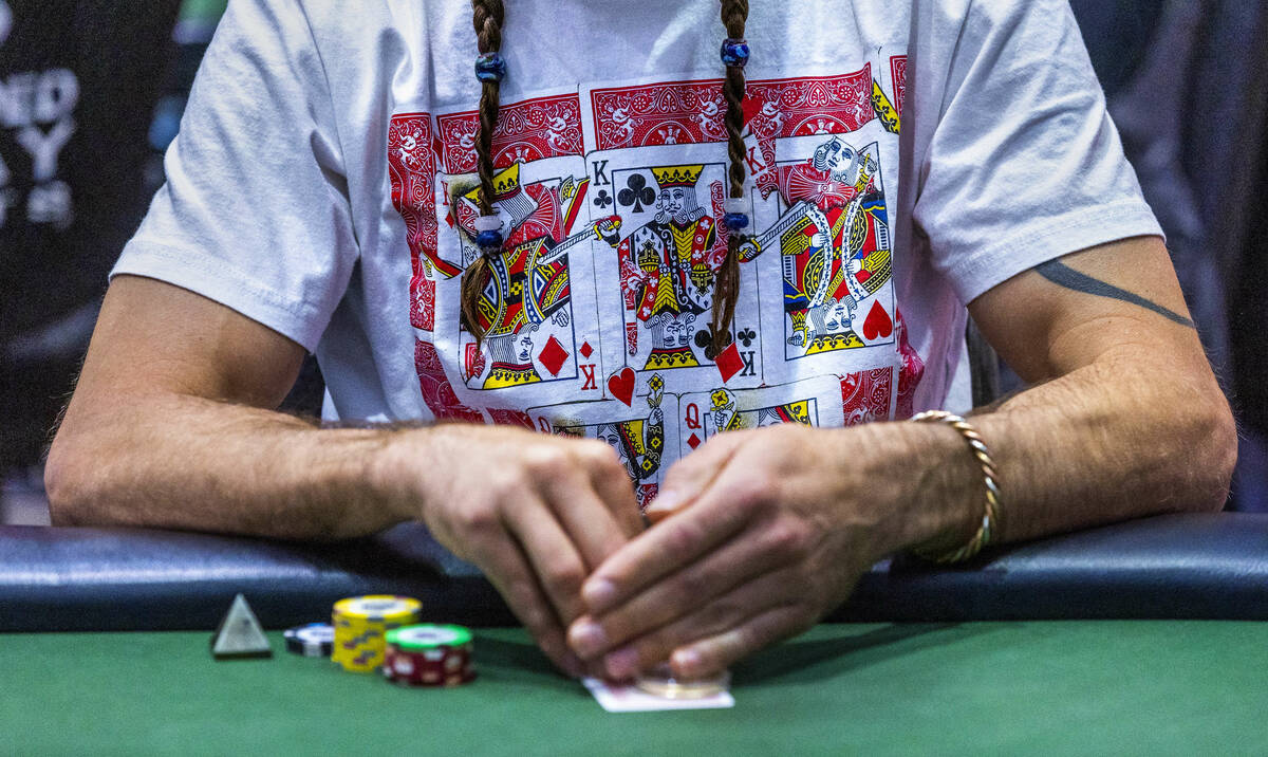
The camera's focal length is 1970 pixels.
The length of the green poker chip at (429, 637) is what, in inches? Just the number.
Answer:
1.5
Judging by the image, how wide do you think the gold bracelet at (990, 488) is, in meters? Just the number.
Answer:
0.073
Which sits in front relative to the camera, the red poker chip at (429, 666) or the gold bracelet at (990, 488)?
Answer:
red poker chip
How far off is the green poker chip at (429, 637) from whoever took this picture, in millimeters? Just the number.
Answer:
879
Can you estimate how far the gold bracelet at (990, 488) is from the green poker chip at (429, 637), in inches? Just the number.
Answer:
12.8
